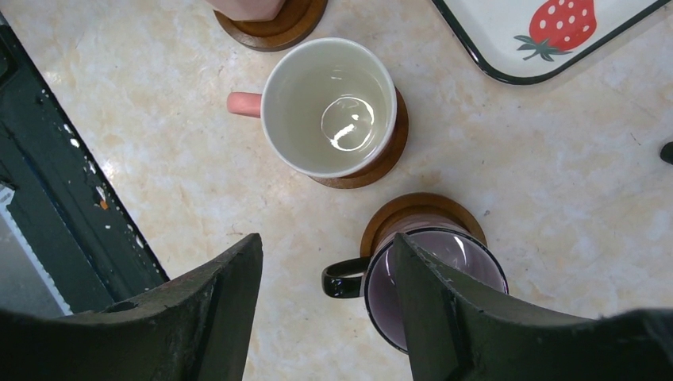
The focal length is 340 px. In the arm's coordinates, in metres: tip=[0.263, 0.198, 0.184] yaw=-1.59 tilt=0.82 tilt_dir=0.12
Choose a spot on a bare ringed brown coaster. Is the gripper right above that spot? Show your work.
Bare ringed brown coaster: at (386, 163)
Spot straight below the gripper: (357, 204)
Error right in the picture ~ 0.026 m
Error up in the picture ~ 0.038 m
Picture right, in the arm's axes = (cos(yaw), sin(yaw)) = (cos(-1.59), sin(-1.59)) = (-0.019, -1.000)
Picture up, in the arm's axes = (-sin(yaw), cos(yaw)) = (1.000, -0.019)
Move = error right * picture right + error up * picture up = 0.026 * (-0.019, -1.000) + 0.038 * (1.000, -0.019) = (0.038, -0.027) m
New position = tip + move = (0.263, 0.198) + (0.038, -0.027) = (0.301, 0.171) m
Distance to move = sqrt(0.038**2 + (-0.027)**2) = 0.047 m
Lined up (within 0.02 m)? 0.047 >= 0.02, so no
